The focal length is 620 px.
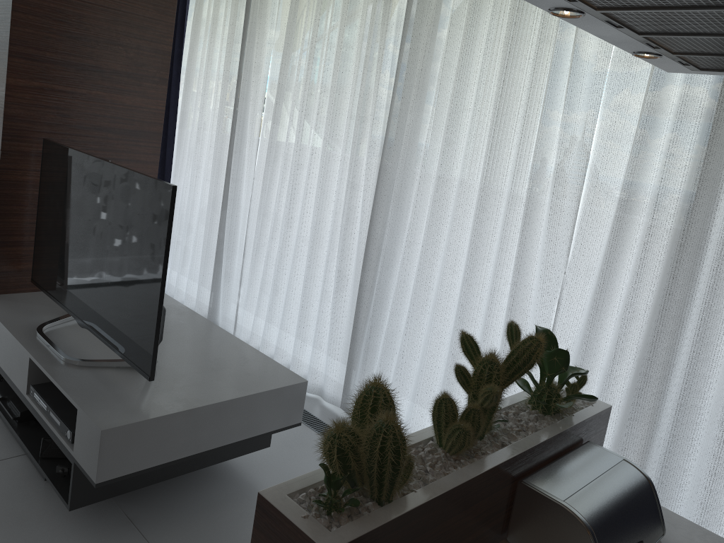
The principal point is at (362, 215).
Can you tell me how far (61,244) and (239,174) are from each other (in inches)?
60.5

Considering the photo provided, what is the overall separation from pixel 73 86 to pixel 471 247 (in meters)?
2.08

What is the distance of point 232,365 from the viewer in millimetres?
2649

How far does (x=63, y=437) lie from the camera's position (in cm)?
223

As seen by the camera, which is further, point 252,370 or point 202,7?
point 202,7

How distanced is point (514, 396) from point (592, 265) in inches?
41.4

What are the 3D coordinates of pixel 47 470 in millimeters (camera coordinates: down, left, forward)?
(960, 1184, 2353)

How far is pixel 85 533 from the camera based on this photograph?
88.2 inches

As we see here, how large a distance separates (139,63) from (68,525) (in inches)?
85.6

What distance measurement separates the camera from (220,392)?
7.84 ft

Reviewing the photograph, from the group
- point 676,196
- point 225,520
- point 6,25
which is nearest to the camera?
point 676,196

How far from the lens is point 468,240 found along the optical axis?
114 inches

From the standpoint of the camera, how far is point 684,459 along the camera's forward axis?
224 centimetres

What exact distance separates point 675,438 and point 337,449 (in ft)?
5.56

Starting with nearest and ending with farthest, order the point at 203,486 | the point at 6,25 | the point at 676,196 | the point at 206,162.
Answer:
the point at 676,196, the point at 203,486, the point at 6,25, the point at 206,162

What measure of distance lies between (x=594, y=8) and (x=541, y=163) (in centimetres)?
176

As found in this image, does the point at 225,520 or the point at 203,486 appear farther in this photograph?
the point at 203,486

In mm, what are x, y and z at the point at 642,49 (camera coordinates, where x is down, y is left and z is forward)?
(-295, -498, 1110)

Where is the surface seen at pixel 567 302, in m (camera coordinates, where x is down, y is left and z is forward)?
(0.35, -0.83, 2.52)

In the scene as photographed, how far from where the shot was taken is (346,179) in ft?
11.4

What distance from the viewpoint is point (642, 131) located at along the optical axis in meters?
2.27

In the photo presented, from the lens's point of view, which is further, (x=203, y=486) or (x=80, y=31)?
(x=80, y=31)

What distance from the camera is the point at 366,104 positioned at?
11.0 ft
